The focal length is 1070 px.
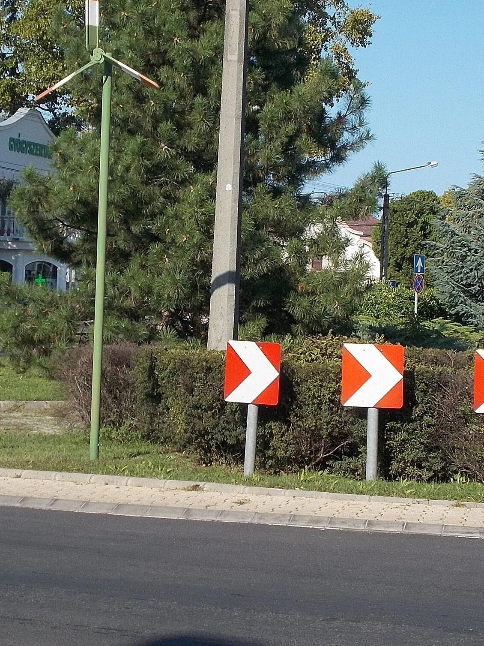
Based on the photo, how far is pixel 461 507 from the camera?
997 centimetres

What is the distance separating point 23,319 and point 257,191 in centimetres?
419

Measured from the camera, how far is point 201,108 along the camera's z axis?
52.5 feet

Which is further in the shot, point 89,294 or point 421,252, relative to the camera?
point 421,252

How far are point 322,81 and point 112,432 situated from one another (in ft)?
22.0

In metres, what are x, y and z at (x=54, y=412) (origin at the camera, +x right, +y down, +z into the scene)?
(-2.93, 1.39, 16.84)

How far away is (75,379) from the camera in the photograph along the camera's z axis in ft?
46.1

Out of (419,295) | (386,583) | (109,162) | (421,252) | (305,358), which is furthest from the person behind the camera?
(421,252)

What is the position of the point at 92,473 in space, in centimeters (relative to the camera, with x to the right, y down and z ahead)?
(-152, 154, 1106)

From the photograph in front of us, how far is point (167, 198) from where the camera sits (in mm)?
16356

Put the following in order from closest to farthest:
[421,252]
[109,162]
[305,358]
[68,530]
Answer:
1. [68,530]
2. [305,358]
3. [109,162]
4. [421,252]

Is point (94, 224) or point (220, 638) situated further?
point (94, 224)

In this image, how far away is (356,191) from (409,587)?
34.1 feet

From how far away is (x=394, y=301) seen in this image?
39513mm

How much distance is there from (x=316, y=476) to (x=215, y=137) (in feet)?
22.8

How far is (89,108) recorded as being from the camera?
18.1m

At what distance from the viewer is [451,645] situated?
19.6ft

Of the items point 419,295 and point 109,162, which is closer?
point 109,162

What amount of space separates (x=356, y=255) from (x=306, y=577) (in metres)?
9.83

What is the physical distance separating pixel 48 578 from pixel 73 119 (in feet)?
136

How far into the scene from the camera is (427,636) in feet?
20.1

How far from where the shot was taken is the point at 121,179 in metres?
15.9

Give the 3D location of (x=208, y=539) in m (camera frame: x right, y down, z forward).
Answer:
(-0.27, 1.72, 8.63)
